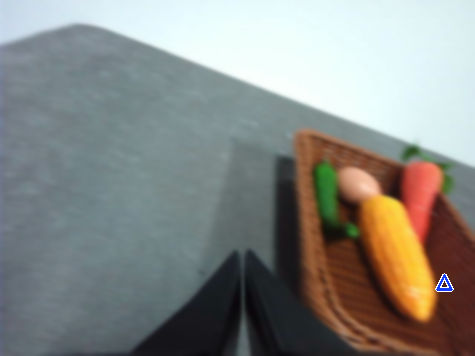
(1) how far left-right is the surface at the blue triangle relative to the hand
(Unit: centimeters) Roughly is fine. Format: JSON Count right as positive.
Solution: {"right_cm": 19}
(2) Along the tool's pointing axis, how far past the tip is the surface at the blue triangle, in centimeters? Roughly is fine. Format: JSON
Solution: {"value_cm": 17}
